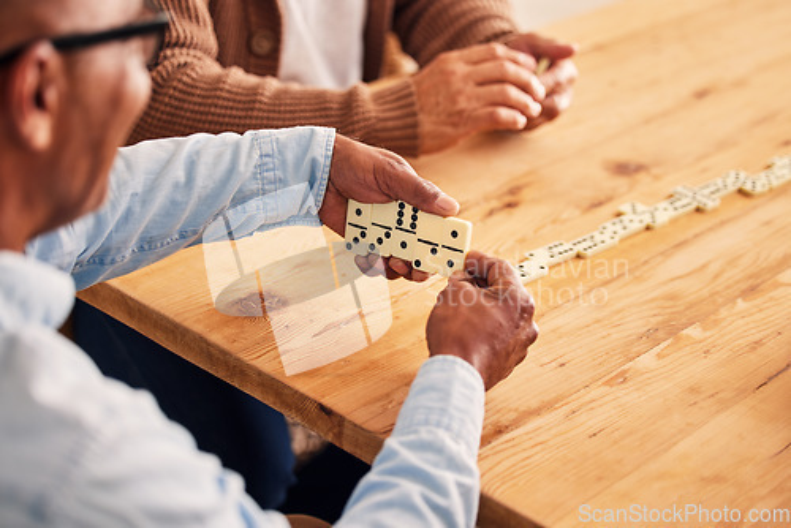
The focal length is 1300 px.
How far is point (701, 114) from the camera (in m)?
1.394
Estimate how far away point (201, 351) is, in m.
1.046
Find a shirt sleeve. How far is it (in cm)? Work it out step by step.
Location: (192, 198)
Edge pixels: (27, 252), (331, 147)
Apparent size = sqrt((331 - 27)^2 + (252 - 147)^2) = 322 px
Real size: about 27.0 cm
Distance from the camera = focal length * real size / apparent size = 1300 * 27.0 / 322 = 109.0 cm
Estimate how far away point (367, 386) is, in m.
0.984
